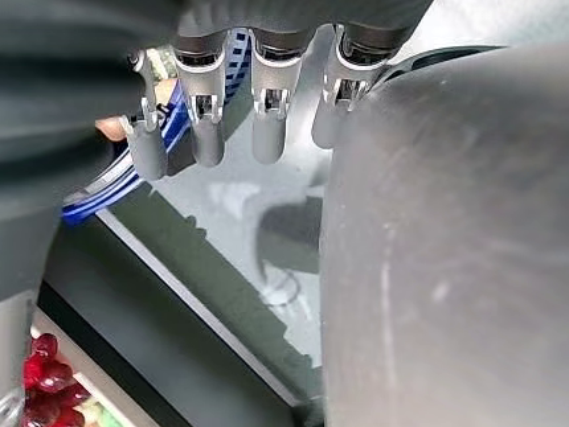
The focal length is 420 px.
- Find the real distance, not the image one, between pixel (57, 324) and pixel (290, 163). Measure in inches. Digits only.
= 20.2
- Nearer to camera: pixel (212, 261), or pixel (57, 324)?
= pixel (57, 324)
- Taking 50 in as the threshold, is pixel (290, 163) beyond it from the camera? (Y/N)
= N
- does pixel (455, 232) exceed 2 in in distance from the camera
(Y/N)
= Y
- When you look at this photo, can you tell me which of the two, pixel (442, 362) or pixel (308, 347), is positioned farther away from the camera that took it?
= pixel (308, 347)
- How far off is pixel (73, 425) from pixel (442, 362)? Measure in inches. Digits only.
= 14.7
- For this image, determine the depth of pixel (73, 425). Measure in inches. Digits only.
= 13.6
